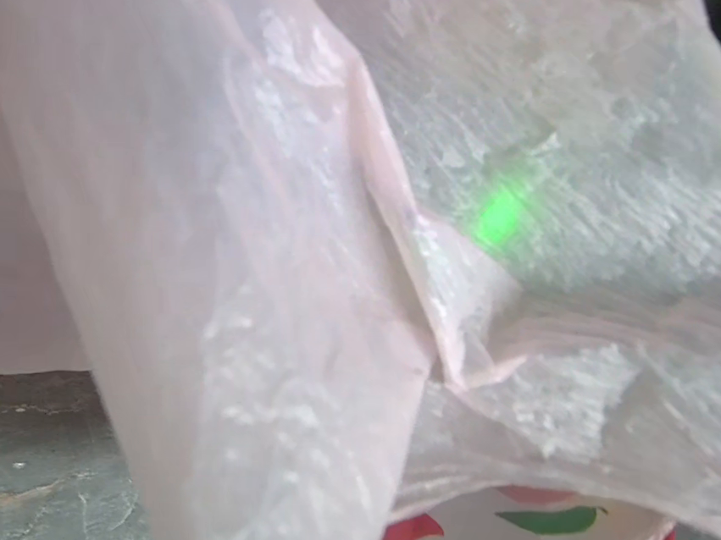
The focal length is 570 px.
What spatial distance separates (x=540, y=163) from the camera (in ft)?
0.272

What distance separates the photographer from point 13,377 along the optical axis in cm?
21.3

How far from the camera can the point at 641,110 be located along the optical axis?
0.086 m

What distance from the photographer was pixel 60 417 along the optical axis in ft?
0.737

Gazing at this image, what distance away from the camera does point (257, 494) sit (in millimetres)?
76

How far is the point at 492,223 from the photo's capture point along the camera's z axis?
0.272 feet

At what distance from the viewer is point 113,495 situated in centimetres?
23.5

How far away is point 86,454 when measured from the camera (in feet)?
0.753
